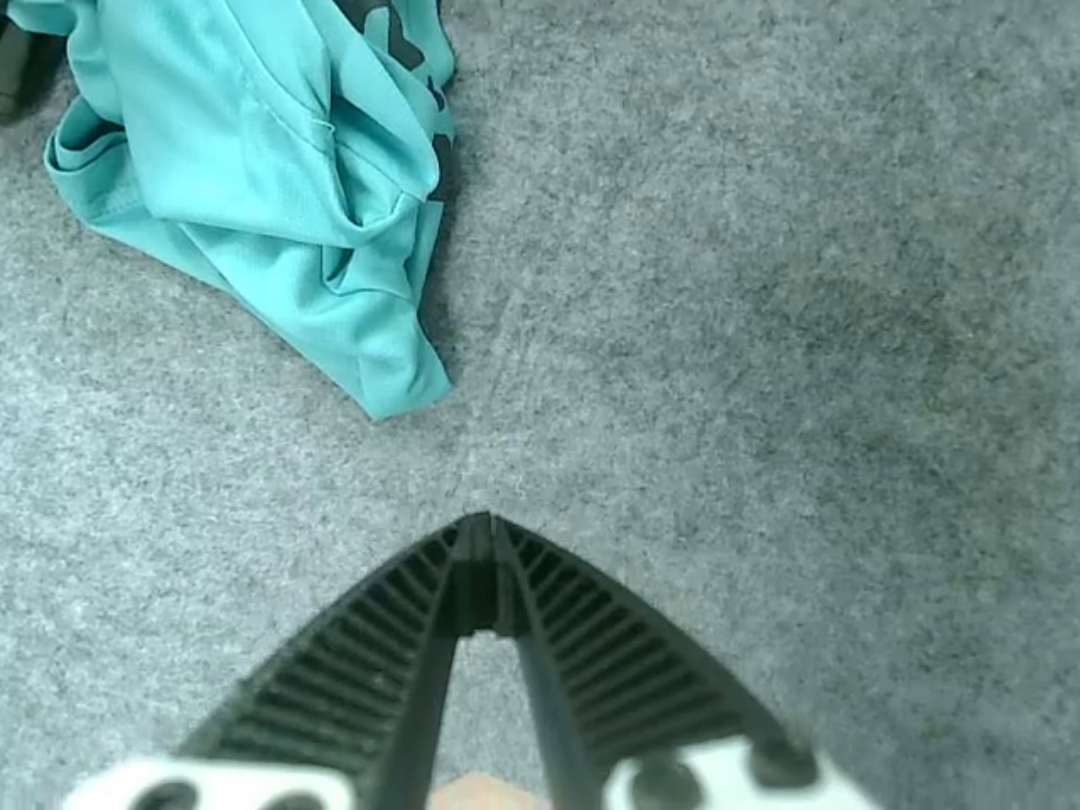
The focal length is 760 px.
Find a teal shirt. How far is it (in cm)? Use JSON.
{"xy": [279, 188], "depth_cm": 21.8}
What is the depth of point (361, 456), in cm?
26.2
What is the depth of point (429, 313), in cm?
25.8
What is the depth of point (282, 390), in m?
0.261
